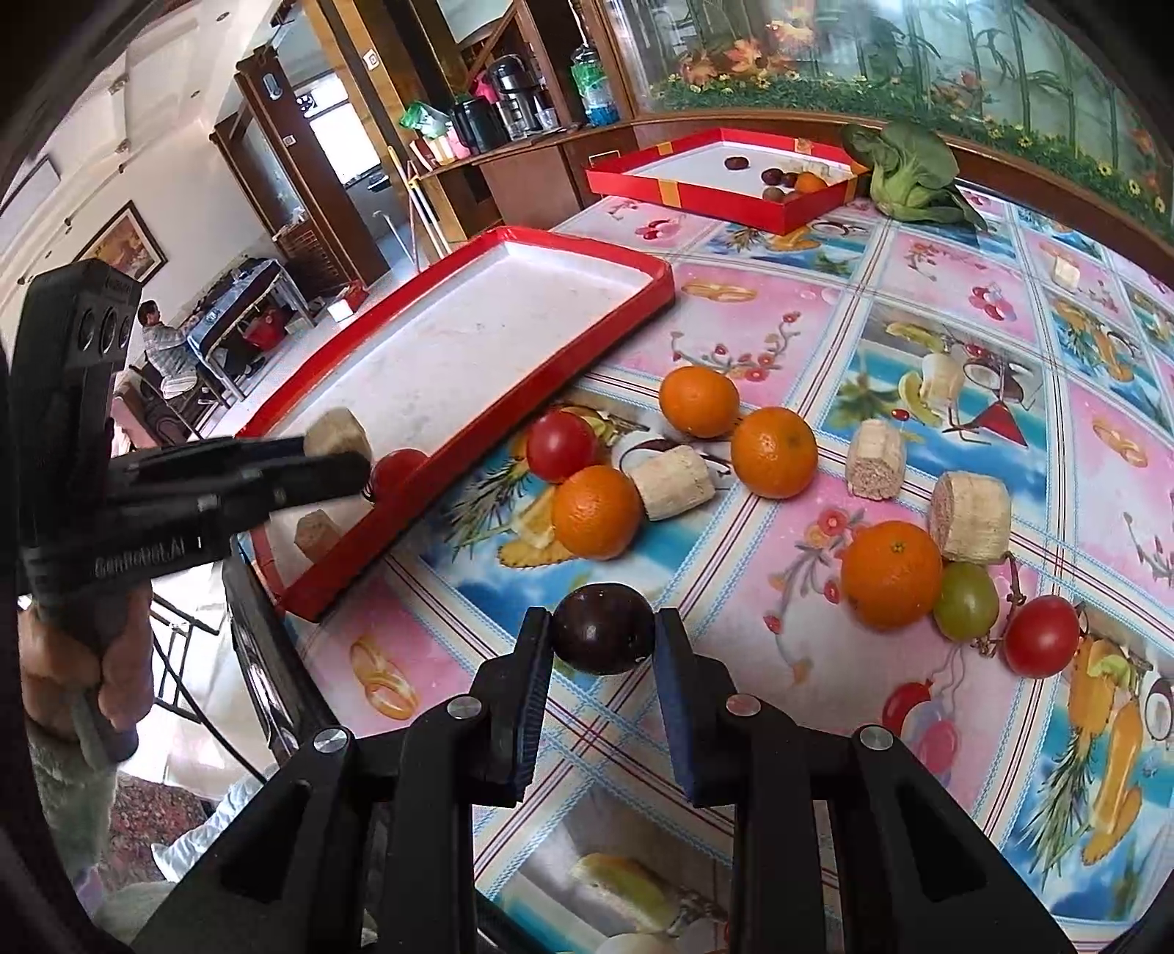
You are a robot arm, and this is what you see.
Q: Pushing the green grape at (x=965, y=600) in a straight line until it touches the red tomato at (x=397, y=470): which way does the green grape at (x=965, y=600) travel in the camera's view, right or left?
A: left
Q: When adding a border on one side to centre the red tomato at (x=397, y=470), which side gets the border, right or left?
A: left
Q: If I put my fingers on the right side of the orange at (x=890, y=574), from the camera's view, are they between the orange at (x=890, y=574) and the dark plum?
A: no
Q: A scanner reads this picture one horizontal line at a time, beginning with the bottom line. Which of the dark plum or the red tomato at (x=397, y=470) does it reach first?
A: the dark plum
Q: If a tool must reach the green grape at (x=965, y=600) from the side facing the dark plum, is that right or left, from the camera's view?
A: left
